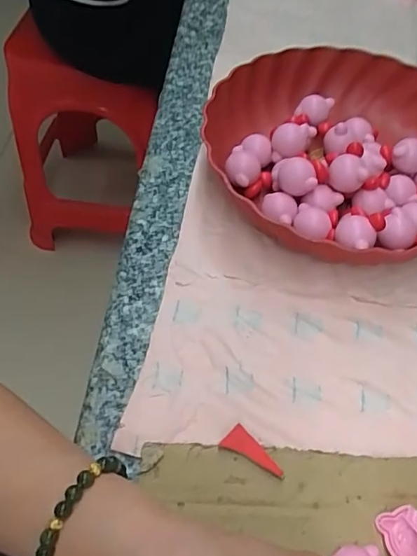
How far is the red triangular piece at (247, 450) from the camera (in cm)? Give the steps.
Edges: (220, 441), (283, 474)
Real size ≈ 4.2 cm
Size in the image = √((283 - 220)² + (474 - 441)²) = 71 px
Focal length ≈ 500 px
Distance from the camera = focal length · real size / size in the image = 500 · 4.2 / 71 = 29.6 cm
